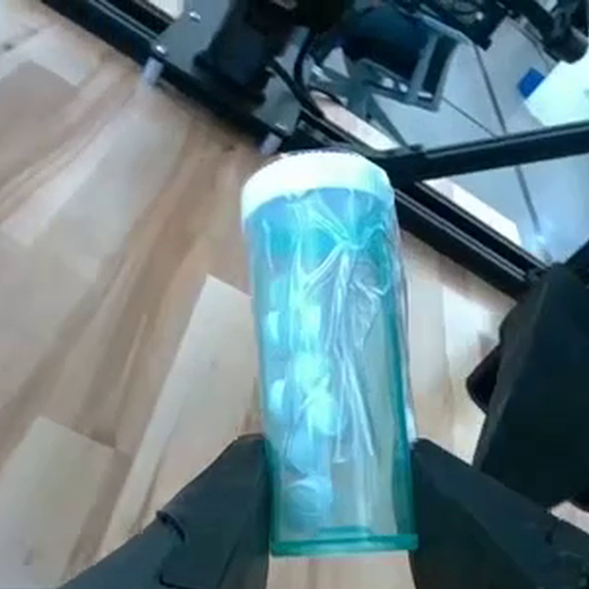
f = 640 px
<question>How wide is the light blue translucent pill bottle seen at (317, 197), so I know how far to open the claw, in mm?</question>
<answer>~24mm.</answer>
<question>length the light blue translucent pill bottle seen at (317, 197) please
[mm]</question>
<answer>~67mm.</answer>
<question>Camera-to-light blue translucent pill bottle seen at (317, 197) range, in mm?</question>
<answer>~109mm.</answer>
